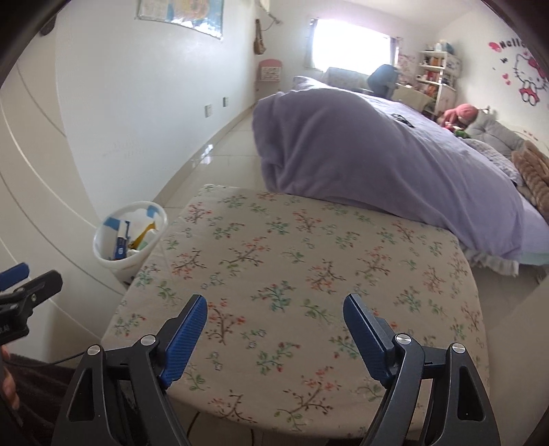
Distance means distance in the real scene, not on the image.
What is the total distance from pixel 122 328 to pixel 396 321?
37.4 centimetres

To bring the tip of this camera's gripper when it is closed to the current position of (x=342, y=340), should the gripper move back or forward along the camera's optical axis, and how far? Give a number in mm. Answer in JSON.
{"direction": "forward", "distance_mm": 99}

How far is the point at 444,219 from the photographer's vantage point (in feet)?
1.212

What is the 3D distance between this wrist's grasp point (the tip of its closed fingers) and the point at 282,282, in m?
0.157

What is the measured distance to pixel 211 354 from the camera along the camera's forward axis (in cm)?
21.0

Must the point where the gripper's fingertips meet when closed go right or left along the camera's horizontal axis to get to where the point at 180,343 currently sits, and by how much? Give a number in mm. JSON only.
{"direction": "left", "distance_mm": 41}

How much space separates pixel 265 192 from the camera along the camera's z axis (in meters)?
0.427

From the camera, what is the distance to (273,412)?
16.8cm

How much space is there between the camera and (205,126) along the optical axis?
4.061 ft

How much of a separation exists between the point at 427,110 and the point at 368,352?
344.9 centimetres

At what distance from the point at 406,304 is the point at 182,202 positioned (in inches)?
38.49

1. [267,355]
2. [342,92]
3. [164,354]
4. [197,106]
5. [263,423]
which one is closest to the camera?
[164,354]

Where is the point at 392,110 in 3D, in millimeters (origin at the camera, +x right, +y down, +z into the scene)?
(628, -706, 849)

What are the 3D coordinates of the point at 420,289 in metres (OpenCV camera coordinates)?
(0.231, 0.076, 0.275)

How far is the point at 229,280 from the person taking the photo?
283 mm

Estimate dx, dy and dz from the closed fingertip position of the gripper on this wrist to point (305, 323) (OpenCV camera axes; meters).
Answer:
(0.035, 0.064, 0.115)

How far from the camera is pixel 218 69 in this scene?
3.835 ft

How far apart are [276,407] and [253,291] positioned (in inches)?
5.95

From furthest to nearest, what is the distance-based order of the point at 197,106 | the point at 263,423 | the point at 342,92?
the point at 197,106 > the point at 342,92 > the point at 263,423

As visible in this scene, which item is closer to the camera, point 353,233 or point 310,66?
point 353,233

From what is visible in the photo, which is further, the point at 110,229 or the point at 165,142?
the point at 165,142

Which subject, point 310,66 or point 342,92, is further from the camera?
point 310,66

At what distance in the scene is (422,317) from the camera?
241 mm

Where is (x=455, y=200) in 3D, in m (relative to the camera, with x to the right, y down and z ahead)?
(0.423, -0.096, 0.356)

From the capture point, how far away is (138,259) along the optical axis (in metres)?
0.325

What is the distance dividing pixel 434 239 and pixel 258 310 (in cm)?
38.1

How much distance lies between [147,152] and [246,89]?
1.910 m
